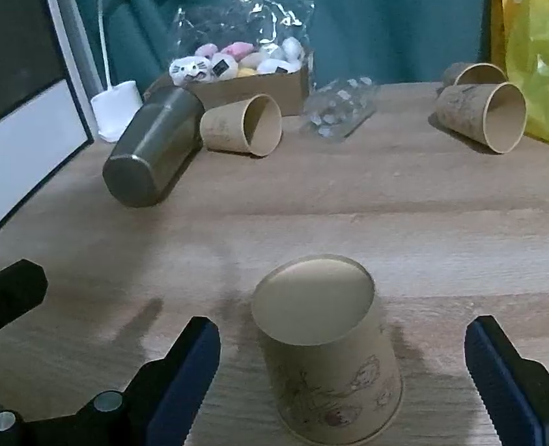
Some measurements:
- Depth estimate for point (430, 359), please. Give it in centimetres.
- 20.9 cm
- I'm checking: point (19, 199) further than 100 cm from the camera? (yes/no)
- no
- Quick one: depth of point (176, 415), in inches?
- 3.3 in
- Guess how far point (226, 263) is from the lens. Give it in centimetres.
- 32.4 cm
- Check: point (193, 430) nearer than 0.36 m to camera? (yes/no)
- yes
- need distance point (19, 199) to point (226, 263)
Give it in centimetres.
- 41.9 cm
